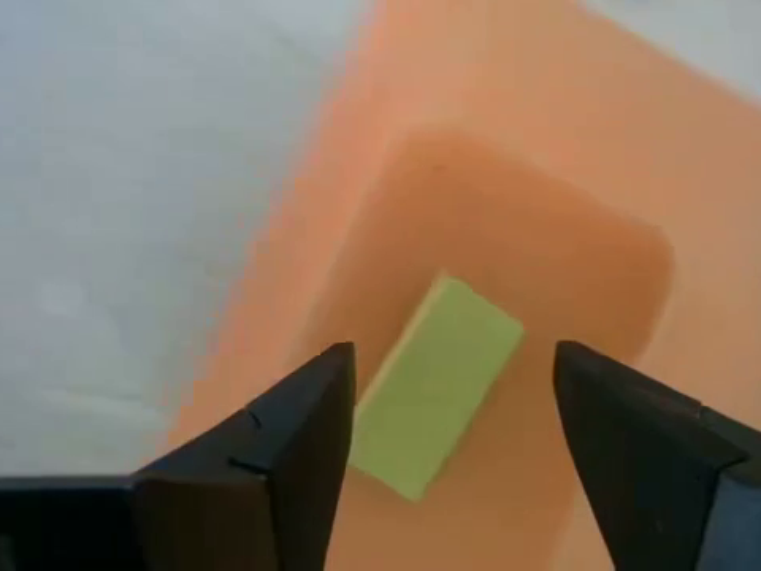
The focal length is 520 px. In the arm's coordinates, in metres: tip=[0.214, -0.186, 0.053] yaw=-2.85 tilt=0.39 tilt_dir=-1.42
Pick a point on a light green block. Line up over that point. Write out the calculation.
Light green block: pixel (435, 386)
Where the gripper would land: (446, 350)
Error right in the picture ≈ -0.003 m
Error up in the picture ≈ -0.011 m
Picture right, in the arm's axes = (cos(yaw), sin(yaw)) = (cos(-2.85), sin(-2.85)) = (-0.958, -0.287)
Picture up, in the arm's axes = (-sin(yaw), cos(yaw)) = (0.287, -0.958)
Move = error right × picture right + error up × picture up = -0.003 × (-0.958, -0.287) + (-0.011) × (0.287, -0.958) = (0.000, 0.011) m
Goal = tip + move = (0.214, -0.186) + (0.000, 0.011) = (0.214, -0.175) m
Distance to move = √(0.000² + 0.011²) = 0.011 m
Lined up to begin with (within 0.02 m)? 0.011 < 0.02, so yes
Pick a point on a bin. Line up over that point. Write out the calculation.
Bin: pixel (550, 206)
Where the gripper would land: (446, 350)
Error right in the picture ≈ 0.039 m
Error up in the picture ≈ 0.047 m
Picture right, in the arm's axes = (cos(yaw), sin(yaw)) = (cos(-2.85), sin(-2.85)) = (-0.958, -0.287)
Picture up, in the arm's axes = (-sin(yaw), cos(yaw)) = (0.287, -0.958)
Move = error right × picture right + error up × picture up = 0.039 × (-0.958, -0.287) + 0.047 × (0.287, -0.958) = (-0.024, -0.056) m
Goal = tip + move = (0.214, -0.186) + (-0.024, -0.056) = (0.190, -0.242) m
Distance to move = √((-0.024)² + (-0.056)²) = 0.061 m
Lined up to begin with (within 0.02 m)? 0.061 ≥ 0.02, so no
